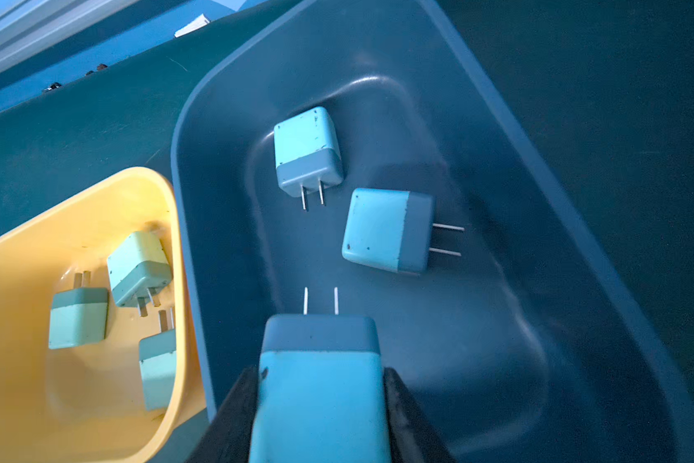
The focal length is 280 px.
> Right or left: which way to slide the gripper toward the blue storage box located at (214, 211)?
left
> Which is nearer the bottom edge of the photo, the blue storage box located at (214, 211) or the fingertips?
the fingertips
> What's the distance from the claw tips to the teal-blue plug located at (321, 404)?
about 3 cm
